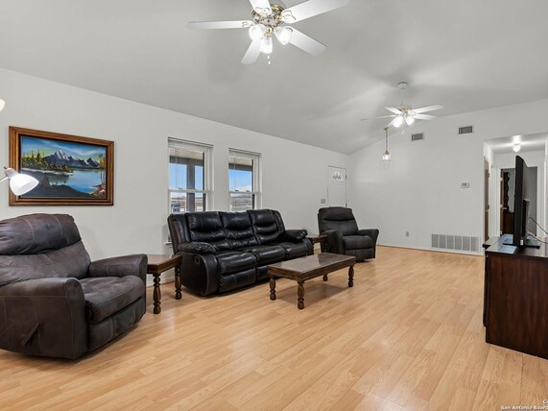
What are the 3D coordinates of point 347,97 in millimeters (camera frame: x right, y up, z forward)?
(1234, 1807, 4834)

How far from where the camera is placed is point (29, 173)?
307cm

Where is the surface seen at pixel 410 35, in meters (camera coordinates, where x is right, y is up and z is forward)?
(1.56, 1.95, 3.30)

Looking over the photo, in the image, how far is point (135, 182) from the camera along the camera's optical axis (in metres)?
3.90

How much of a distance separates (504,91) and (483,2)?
2.72 m

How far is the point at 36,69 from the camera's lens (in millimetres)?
2980

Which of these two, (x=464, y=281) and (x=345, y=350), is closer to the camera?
(x=345, y=350)

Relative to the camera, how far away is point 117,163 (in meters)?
3.72

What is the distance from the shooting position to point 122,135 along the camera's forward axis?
3748 mm

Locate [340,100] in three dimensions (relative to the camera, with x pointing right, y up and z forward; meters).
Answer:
(1.12, 1.79, 4.91)

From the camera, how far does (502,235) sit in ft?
11.2

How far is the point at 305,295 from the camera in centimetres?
356

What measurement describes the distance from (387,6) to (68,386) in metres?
4.08

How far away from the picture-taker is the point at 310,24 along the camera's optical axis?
3.05 m

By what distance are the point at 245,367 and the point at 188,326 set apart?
911 millimetres

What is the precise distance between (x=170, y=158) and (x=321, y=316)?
3.11 meters

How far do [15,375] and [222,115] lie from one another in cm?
383

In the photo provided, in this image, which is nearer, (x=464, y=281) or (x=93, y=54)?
(x=93, y=54)

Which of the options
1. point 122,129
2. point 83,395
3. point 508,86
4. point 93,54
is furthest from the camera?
point 508,86

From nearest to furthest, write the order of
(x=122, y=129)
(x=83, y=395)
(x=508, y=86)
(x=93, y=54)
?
1. (x=83, y=395)
2. (x=93, y=54)
3. (x=122, y=129)
4. (x=508, y=86)

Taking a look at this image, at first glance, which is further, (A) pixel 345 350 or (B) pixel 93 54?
(B) pixel 93 54

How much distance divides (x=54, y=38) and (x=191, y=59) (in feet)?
4.15

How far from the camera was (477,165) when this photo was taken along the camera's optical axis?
582 cm
